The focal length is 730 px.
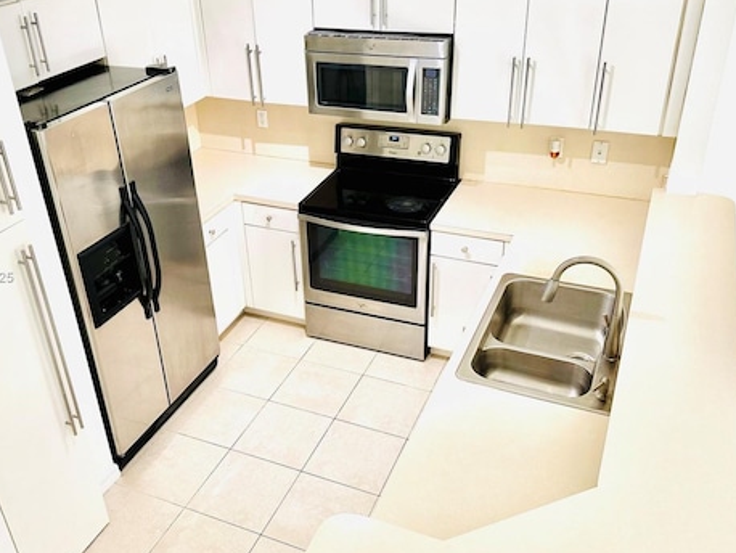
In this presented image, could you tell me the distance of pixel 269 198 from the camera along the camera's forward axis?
12.2 feet

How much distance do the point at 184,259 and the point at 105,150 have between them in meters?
0.75

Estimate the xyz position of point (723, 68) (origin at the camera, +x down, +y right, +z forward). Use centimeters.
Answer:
(-79, 135, 287)

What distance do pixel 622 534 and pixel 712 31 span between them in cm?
215

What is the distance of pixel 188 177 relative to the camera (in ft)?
10.4

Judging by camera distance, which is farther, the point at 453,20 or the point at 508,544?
the point at 453,20

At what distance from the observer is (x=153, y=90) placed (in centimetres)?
281

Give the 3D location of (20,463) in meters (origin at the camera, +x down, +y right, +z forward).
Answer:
(0.63, -1.17, 2.36)

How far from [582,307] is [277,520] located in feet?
4.78

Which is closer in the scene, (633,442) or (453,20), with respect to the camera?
(633,442)

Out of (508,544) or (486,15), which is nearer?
(508,544)

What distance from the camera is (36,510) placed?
96.9 inches

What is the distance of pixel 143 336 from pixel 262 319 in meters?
1.19

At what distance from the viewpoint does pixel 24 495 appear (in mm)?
2400

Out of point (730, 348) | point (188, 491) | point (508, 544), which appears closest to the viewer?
point (508, 544)

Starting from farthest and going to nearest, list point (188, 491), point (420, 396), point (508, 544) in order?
point (420, 396) → point (188, 491) → point (508, 544)

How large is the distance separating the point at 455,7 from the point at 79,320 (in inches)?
80.1

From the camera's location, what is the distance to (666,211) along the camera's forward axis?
2.95 metres

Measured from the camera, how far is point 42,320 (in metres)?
2.34

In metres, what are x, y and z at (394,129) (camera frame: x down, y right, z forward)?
(-0.76, 0.13, 3.78)

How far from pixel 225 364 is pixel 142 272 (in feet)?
3.41

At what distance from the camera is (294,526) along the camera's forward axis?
2891 mm

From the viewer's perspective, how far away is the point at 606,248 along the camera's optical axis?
125 inches
